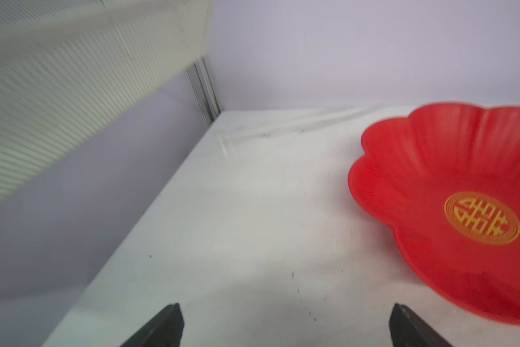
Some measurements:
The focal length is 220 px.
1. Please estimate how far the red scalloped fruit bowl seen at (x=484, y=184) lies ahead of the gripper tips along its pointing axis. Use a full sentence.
The axial distance from the jaws to the red scalloped fruit bowl is 15.5 cm.
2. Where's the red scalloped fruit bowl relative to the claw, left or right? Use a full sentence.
To center on the red scalloped fruit bowl, the arm must translate right.
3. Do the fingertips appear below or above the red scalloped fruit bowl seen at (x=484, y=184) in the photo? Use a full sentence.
The fingertips appear below the red scalloped fruit bowl seen at (x=484, y=184) in the photo.
